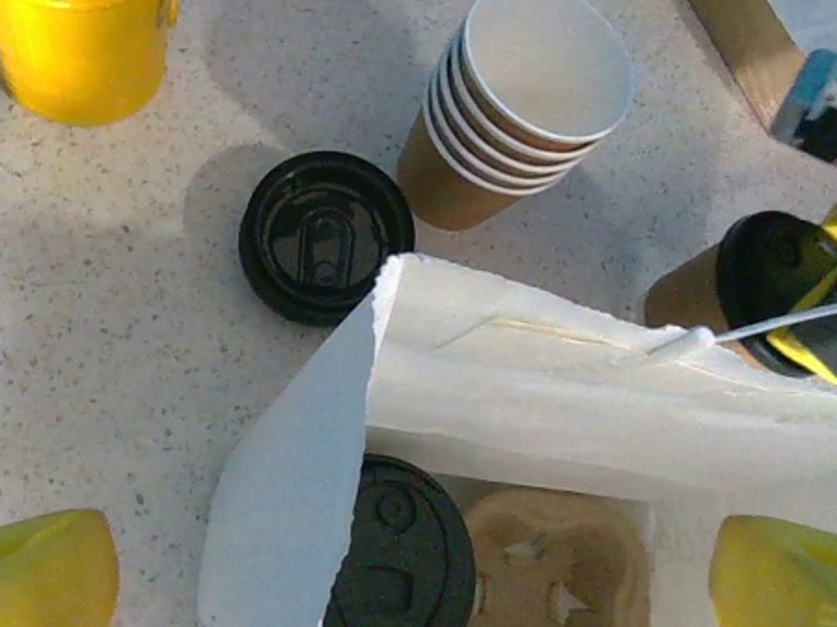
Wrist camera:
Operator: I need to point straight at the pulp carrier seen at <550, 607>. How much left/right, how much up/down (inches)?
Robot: 2.9 in to the right, then 9.9 in down
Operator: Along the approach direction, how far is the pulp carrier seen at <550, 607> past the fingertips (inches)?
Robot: 7.7 in
